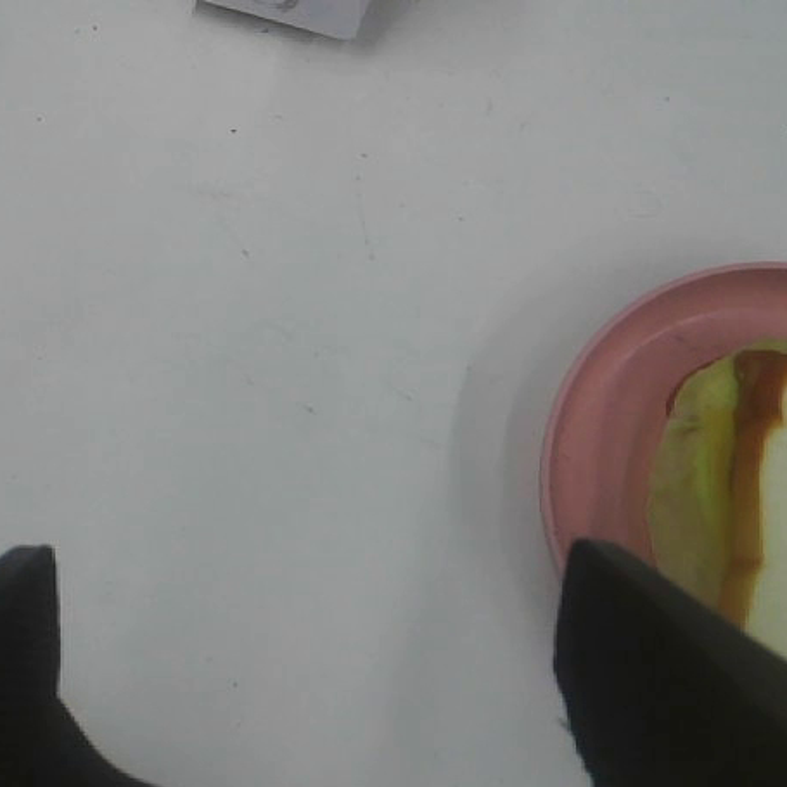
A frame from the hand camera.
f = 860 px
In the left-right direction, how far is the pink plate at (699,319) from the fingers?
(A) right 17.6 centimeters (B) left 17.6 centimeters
A

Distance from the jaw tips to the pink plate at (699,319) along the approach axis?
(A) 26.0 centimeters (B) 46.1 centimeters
A

